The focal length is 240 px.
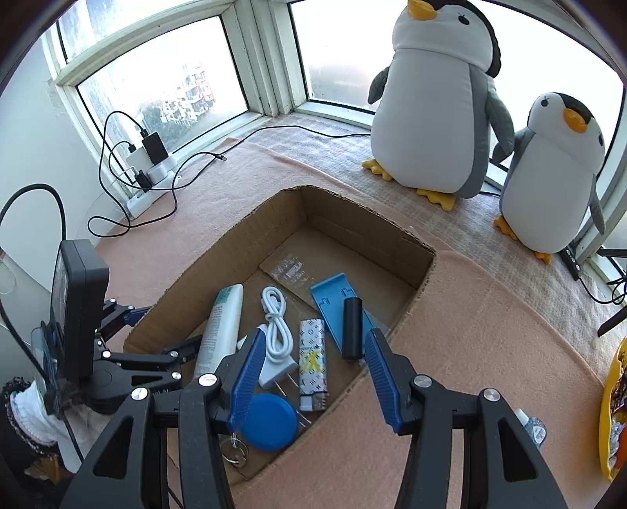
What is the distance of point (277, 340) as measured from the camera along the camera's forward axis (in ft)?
0.621

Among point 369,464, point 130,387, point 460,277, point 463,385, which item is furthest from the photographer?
point 460,277

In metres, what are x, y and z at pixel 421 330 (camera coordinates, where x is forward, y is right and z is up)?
(0.206, 0.100, -0.055)

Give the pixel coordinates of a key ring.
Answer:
(234, 450)

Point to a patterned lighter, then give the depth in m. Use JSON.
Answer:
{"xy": [312, 362], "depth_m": 0.192}

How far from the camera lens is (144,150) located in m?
0.354

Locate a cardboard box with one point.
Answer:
[421, 282]

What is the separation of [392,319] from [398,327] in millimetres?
65

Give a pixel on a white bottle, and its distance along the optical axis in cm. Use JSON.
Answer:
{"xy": [221, 325], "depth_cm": 19.3}

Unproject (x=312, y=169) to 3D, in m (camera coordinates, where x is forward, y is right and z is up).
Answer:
(0.357, -0.003, 0.161)

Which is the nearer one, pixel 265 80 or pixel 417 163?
pixel 417 163

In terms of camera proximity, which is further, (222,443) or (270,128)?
(270,128)

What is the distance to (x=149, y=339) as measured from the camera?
0.193 meters

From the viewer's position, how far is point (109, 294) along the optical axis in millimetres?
293

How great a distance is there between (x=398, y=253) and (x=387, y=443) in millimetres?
169

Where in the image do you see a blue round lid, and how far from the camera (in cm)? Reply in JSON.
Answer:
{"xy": [269, 423], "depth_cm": 16.1}

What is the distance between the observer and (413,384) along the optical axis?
7.3 centimetres

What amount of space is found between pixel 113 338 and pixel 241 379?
1.041 feet

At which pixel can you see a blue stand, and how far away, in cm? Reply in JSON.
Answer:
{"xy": [331, 309], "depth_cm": 21.7}

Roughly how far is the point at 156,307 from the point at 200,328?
0.189 feet

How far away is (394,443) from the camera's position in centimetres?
15.6

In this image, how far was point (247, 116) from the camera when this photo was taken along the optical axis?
514mm

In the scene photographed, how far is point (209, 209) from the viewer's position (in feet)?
1.145
